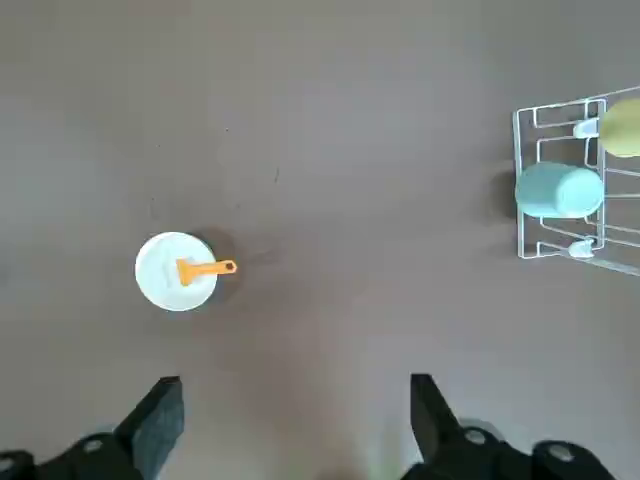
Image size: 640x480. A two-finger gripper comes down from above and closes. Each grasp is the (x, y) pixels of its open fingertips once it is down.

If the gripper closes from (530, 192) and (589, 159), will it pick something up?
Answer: Yes

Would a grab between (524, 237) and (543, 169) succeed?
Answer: No

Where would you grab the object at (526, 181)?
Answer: [[557, 225], [569, 157]]

